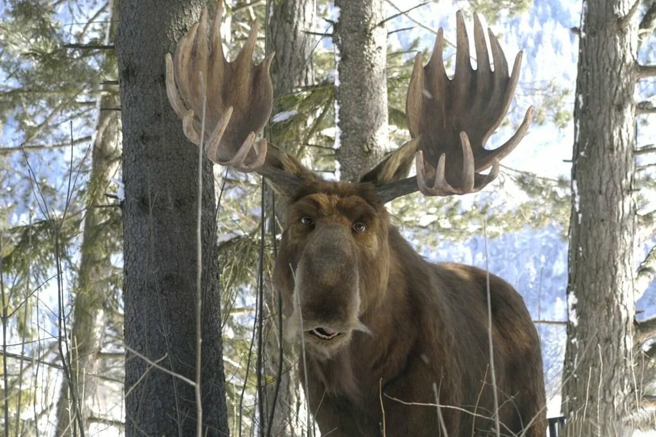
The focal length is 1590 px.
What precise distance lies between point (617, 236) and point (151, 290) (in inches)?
432

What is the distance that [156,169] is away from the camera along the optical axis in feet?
29.5

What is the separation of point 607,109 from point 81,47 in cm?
1047

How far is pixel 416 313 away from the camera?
30.2 feet

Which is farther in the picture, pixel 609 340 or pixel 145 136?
pixel 609 340

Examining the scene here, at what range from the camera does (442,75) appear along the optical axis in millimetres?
10211

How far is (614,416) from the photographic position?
18125 millimetres

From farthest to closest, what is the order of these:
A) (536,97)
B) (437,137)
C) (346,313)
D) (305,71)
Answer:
(536,97), (305,71), (437,137), (346,313)

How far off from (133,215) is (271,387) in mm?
11648

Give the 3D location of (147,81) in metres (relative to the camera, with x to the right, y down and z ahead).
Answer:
(-1.02, -0.78, 9.05)

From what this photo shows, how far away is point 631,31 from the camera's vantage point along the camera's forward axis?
19094mm

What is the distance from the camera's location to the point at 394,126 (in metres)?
33.0

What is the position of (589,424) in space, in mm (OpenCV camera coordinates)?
(2868, 2259, 17469)

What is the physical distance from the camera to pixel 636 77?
760 inches

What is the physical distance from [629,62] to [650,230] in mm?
2698

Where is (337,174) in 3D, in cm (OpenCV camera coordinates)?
(10, -47, 1698)

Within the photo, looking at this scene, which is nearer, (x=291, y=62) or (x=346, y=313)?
(x=346, y=313)

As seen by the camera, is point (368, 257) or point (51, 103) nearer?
point (368, 257)

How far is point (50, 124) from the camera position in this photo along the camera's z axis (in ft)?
112

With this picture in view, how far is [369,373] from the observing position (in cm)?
887

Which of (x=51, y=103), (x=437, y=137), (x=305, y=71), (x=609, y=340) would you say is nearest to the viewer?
(x=437, y=137)

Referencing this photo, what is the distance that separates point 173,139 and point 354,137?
7.74 meters

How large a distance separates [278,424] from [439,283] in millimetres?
9871
